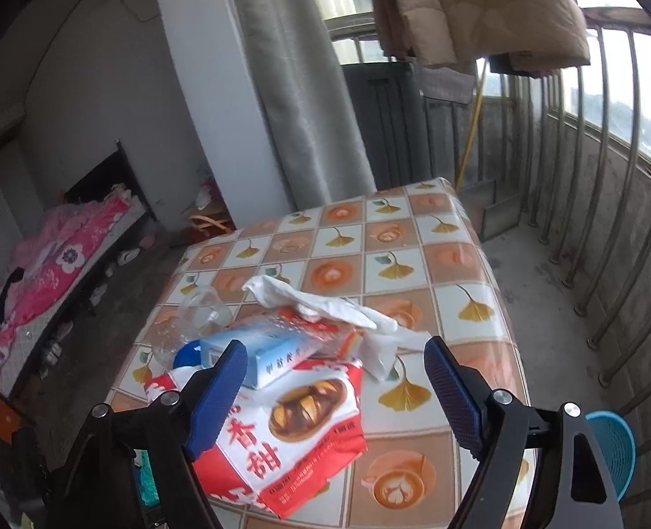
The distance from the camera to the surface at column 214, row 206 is 1.24 m.
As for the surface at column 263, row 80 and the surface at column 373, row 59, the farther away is the surface at column 373, row 59.
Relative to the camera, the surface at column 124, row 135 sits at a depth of 1.61 m.
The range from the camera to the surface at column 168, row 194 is 1.95 m.
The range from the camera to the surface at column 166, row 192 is 1.94 m.
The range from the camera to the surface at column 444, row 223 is 0.47 m.
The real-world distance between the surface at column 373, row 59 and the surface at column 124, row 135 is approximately 1.98 m.
